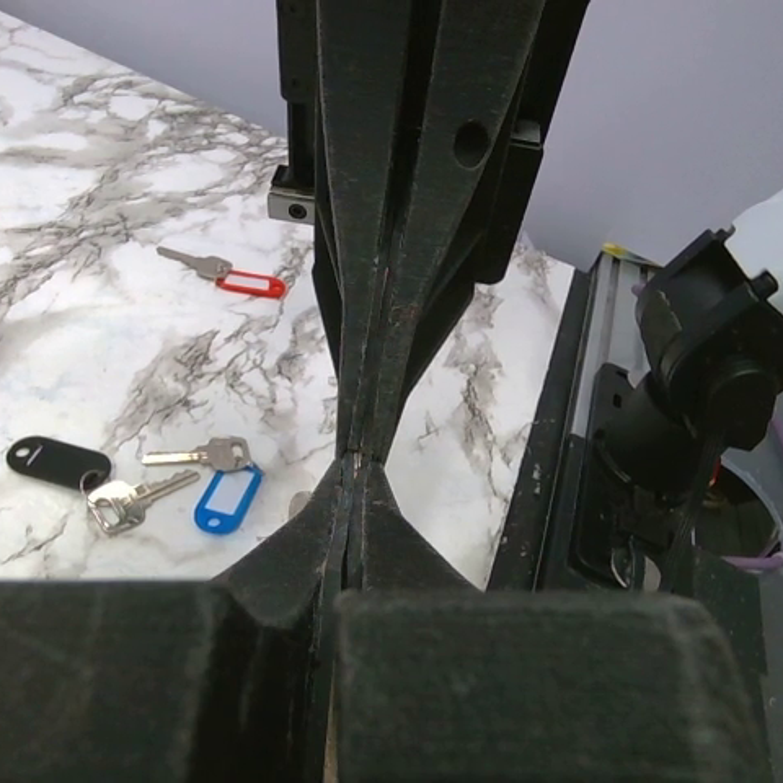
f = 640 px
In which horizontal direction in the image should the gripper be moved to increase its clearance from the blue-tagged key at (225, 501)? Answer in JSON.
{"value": "right"}
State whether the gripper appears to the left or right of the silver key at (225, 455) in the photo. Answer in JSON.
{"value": "right"}
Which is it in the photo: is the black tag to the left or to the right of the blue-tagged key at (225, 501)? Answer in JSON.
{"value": "left"}
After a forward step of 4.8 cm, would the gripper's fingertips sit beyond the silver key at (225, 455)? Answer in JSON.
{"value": false}
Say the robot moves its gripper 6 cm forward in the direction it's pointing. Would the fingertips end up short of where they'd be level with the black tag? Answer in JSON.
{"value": true}
